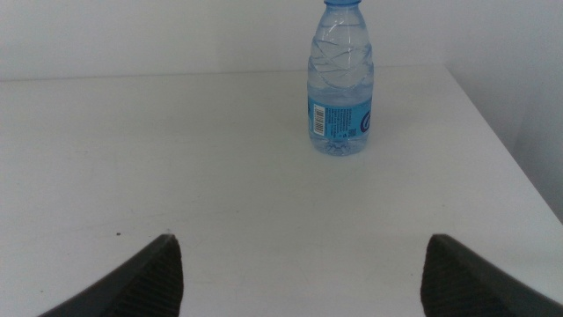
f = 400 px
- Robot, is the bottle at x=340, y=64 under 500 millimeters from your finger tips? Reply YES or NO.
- YES
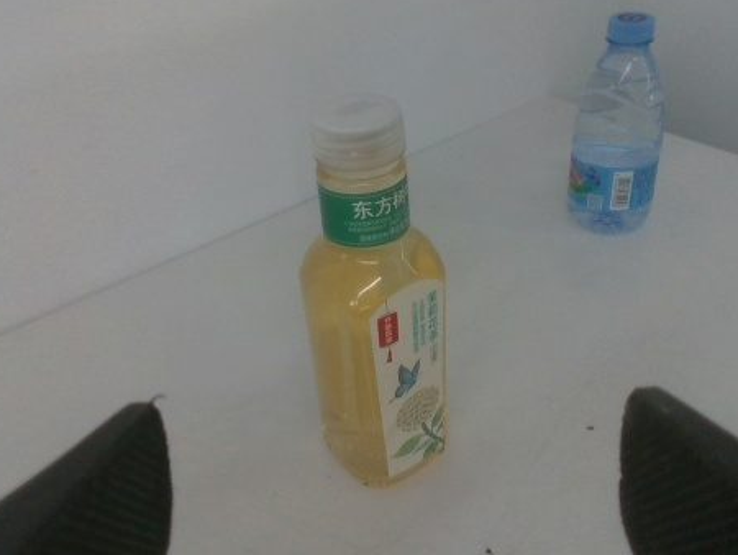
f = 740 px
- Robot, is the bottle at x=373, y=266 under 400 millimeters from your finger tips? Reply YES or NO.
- YES
